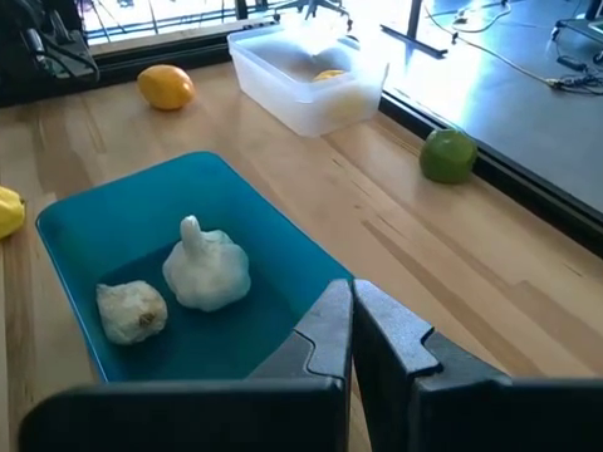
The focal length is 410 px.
For this image, determine the depth of point (260, 345). In centimetres, please. A rough figure will do. Answer: 26 centimetres
Answer this for the image: point (288, 281) closer to the camera than point (412, 49)? Answer: yes
How far away does point (573, 20) sit from the point where this was shot? In centimetres, please. A rough figure will do. Answer: 317 centimetres
quick q: point (589, 86) farther from cam than point (369, 384)? Answer: yes
What's the depth of point (500, 335) in this frame? In centimetres, please. A rough figure will do. Answer: 26 centimetres
I want to know how far point (412, 49) is from point (288, 281). In centimetres, please. A rough figure will do. Answer: 322 centimetres
What is the Euclidean distance between point (500, 335) and point (589, 86)? In centimetres, please. A rough figure will do. Answer: 300 centimetres
